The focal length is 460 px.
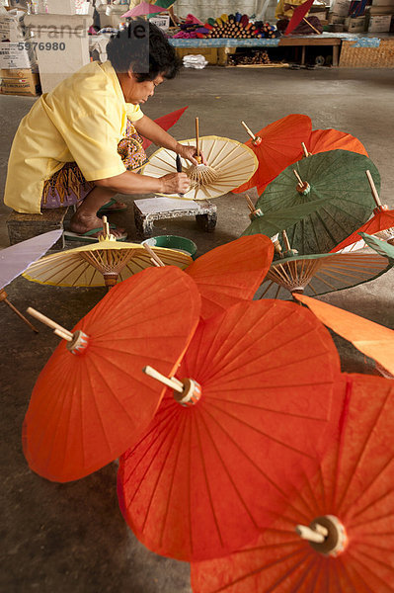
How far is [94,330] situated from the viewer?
3.76 feet

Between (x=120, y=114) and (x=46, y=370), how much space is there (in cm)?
133

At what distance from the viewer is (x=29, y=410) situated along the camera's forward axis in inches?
46.8

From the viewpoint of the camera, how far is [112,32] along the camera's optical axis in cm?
779

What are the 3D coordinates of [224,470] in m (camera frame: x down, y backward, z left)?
(0.32, -0.84, -0.05)

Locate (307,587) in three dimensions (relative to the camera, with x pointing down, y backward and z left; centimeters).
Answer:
(47, -74, -18)

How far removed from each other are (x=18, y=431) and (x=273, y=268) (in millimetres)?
979

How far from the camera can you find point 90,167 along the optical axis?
202 centimetres

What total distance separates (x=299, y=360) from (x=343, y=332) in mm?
176

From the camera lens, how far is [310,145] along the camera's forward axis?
2.34m

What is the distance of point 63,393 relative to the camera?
1.09 meters

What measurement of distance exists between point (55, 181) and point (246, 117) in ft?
10.3

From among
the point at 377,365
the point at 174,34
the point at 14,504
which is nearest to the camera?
the point at 14,504

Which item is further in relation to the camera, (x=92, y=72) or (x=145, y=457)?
(x=92, y=72)

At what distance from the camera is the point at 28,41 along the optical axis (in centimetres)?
553

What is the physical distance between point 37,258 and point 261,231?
74 cm

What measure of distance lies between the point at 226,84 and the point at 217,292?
6175mm

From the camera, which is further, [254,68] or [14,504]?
[254,68]

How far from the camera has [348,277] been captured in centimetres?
161

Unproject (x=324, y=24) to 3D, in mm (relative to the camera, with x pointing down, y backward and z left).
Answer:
(-5629, -9438, -2636)

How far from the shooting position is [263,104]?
17.8 feet

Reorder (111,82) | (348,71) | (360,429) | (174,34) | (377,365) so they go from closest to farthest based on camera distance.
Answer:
1. (360,429)
2. (377,365)
3. (111,82)
4. (348,71)
5. (174,34)

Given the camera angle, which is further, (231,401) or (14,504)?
(14,504)
